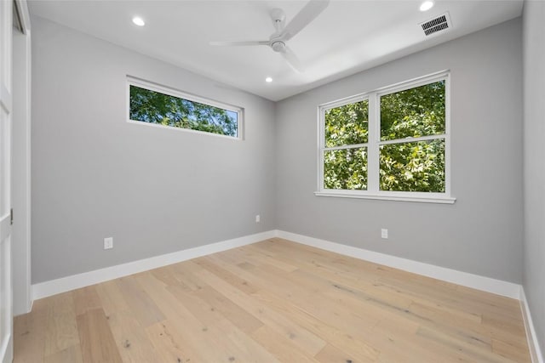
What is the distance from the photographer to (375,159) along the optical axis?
315 cm

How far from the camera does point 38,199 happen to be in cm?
214

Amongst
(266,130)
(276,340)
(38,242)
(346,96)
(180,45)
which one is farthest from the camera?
(266,130)

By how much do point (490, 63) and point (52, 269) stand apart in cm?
467

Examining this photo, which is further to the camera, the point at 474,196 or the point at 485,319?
the point at 474,196

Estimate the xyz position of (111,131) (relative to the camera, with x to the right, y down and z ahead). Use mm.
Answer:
(-1770, -554, 2553)

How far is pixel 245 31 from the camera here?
2.37m

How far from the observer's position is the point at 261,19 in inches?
86.8

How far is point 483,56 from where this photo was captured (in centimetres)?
230

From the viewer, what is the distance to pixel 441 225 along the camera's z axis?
254cm

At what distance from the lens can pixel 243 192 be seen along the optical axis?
390 centimetres

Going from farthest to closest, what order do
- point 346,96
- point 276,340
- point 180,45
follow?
point 346,96 → point 180,45 → point 276,340

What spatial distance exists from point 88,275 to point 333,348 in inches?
96.9

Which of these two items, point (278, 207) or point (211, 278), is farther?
point (278, 207)

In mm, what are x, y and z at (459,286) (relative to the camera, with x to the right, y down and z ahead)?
(1903, 1075, 2357)

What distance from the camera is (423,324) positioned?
175cm

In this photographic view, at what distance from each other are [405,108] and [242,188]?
2.60 m

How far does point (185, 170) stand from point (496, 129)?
3489 millimetres

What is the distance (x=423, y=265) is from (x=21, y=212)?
389cm

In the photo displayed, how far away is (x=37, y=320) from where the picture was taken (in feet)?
5.89

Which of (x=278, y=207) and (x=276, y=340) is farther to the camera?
(x=278, y=207)

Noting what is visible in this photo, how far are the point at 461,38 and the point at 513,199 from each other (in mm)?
1711

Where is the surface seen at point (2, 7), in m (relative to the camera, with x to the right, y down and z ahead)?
(-1.48, -0.96, 1.27)
